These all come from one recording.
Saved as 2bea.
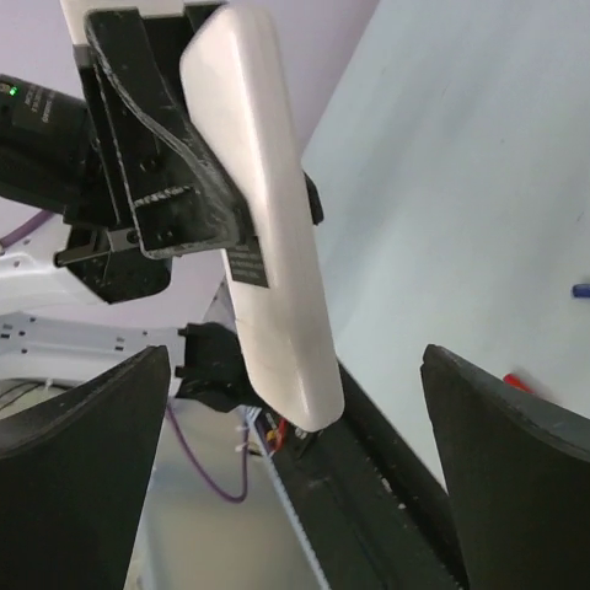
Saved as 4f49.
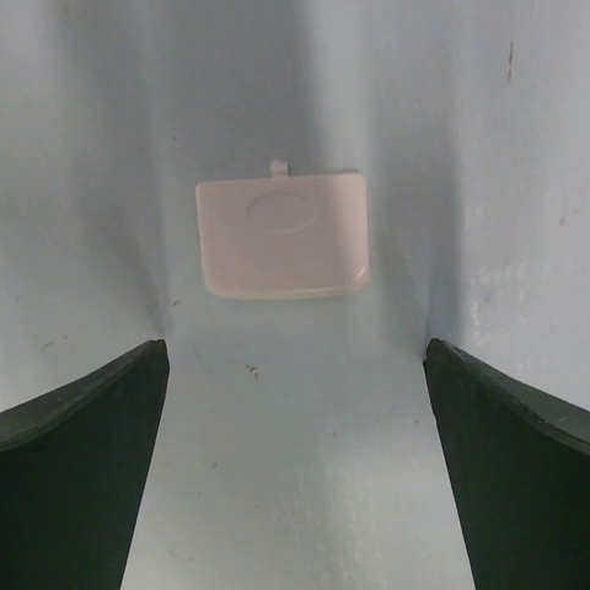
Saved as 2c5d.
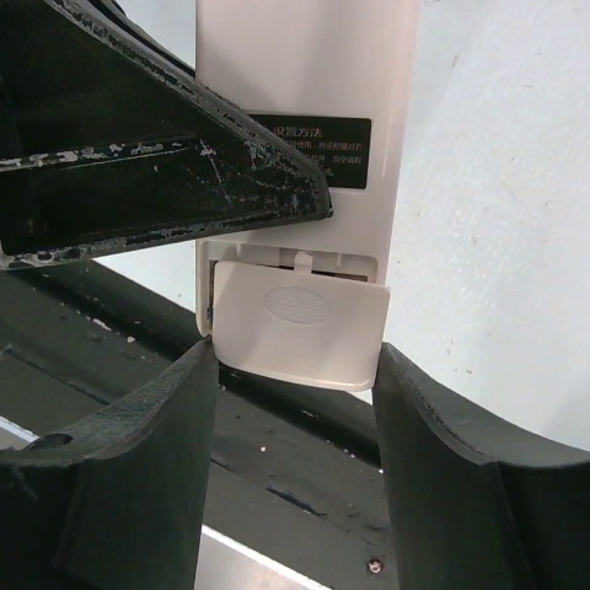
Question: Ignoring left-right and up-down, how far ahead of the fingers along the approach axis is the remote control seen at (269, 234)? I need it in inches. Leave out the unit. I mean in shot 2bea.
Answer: 0.9

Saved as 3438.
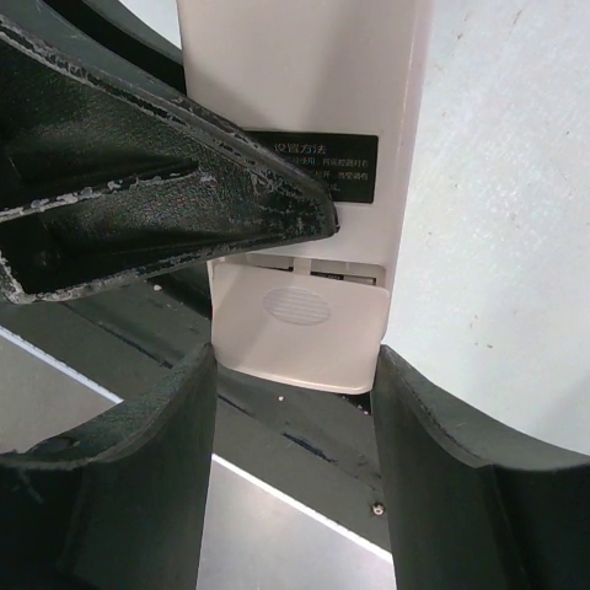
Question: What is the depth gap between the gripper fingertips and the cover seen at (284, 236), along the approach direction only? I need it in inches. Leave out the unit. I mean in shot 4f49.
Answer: 0.9

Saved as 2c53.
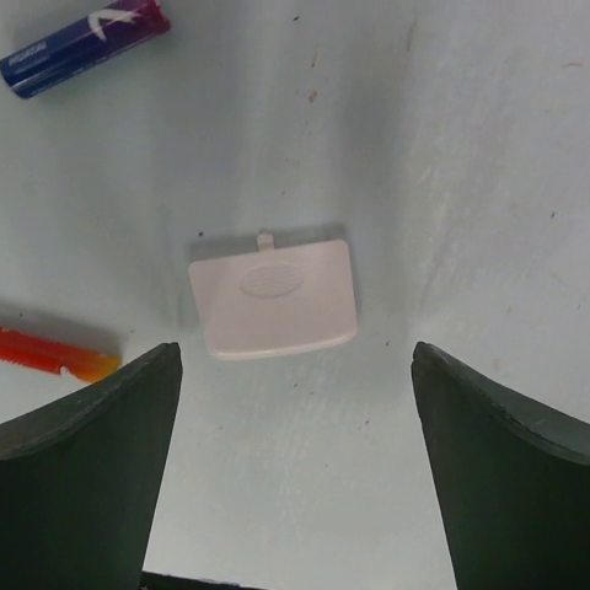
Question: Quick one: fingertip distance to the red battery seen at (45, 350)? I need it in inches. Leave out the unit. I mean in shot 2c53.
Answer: 3.1

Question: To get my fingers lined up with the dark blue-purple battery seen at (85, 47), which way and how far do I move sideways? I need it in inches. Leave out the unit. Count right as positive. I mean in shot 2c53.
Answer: -2.0

